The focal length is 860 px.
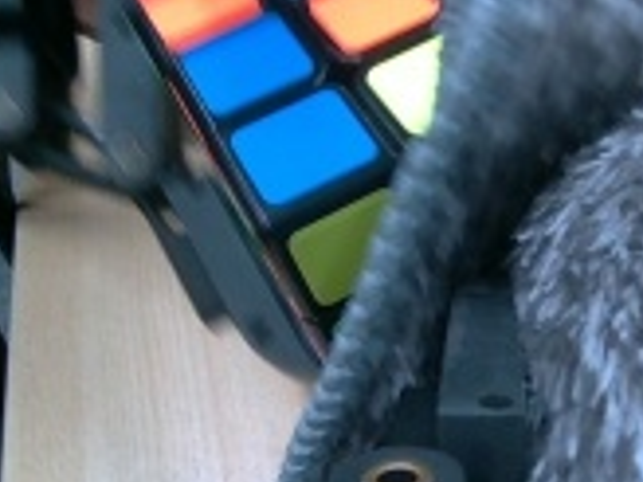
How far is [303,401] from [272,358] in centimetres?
9.9

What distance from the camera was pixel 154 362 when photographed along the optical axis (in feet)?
0.863

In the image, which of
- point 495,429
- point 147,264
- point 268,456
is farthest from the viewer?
point 147,264

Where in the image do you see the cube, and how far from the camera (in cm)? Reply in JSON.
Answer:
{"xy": [307, 111], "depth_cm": 13.1}

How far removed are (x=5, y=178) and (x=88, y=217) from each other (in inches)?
1.21

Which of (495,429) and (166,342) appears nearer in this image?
(495,429)

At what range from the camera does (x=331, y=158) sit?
4.88 inches

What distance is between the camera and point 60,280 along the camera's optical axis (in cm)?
30.4

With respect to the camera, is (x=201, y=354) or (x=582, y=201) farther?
(x=201, y=354)

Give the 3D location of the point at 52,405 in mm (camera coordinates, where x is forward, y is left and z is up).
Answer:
(261, 73, -47)

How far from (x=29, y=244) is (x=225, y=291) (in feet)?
0.645

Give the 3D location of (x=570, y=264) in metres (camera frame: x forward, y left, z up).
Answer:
(0.080, -0.024, -0.002)

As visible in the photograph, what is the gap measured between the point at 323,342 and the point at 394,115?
3.6cm

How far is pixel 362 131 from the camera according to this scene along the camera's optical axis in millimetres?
126

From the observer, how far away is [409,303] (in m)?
0.092

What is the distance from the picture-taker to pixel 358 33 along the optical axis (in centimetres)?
13.6

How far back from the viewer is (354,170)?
0.400ft

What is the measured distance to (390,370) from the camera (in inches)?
3.64
